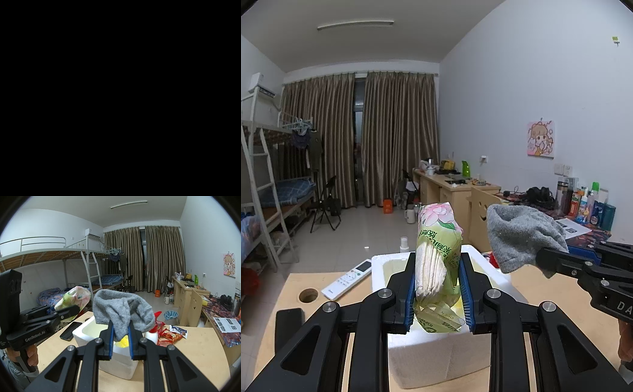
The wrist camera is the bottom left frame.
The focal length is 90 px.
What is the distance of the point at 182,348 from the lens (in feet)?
0.933

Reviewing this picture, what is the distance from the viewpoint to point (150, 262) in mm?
3101

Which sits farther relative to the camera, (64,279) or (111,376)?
(64,279)

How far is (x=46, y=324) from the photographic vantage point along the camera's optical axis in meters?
0.081

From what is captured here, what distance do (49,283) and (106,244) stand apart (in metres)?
2.911

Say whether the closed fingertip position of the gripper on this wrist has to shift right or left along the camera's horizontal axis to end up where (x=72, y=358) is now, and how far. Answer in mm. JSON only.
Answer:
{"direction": "left", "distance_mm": 39}

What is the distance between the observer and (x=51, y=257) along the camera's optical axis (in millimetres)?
1405

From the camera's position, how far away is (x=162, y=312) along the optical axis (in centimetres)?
197.7

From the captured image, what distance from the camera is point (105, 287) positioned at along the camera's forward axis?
279.9cm

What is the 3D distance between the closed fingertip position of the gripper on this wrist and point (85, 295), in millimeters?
95

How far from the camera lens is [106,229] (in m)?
3.303

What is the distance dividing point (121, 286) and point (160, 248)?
2.041m

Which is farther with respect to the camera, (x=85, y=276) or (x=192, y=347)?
(x=85, y=276)

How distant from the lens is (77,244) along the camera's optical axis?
2372mm

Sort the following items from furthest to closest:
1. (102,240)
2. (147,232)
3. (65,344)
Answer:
(102,240)
(147,232)
(65,344)

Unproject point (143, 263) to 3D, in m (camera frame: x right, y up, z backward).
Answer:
(0.917, 1.384, -3.424)

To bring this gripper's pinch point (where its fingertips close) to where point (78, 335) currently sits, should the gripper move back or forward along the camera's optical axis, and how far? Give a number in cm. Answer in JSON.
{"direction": "forward", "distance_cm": 7.1}

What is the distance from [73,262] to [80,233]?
114.9 cm

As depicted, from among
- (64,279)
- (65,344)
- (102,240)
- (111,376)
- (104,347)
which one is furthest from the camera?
(102,240)

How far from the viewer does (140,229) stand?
9.332ft

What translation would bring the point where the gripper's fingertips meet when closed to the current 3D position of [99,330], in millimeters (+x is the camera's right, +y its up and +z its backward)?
(-73, -71, -168)

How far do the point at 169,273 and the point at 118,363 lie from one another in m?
3.465

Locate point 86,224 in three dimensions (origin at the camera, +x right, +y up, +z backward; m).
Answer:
(-1.269, 2.745, -2.433)

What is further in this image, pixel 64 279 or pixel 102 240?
pixel 102 240

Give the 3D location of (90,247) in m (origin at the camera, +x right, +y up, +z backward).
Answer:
(-1.138, 1.904, -2.916)

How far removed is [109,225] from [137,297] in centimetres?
440.9

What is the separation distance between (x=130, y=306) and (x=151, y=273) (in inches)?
136.10
